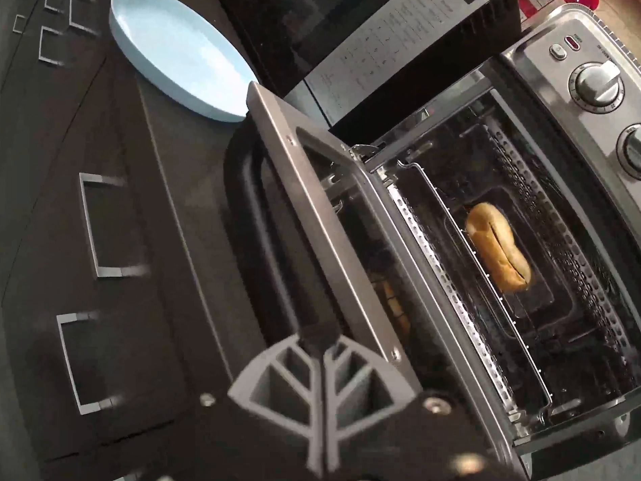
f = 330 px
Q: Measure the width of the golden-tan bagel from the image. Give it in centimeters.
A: 3.8
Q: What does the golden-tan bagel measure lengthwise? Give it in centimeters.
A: 10.0
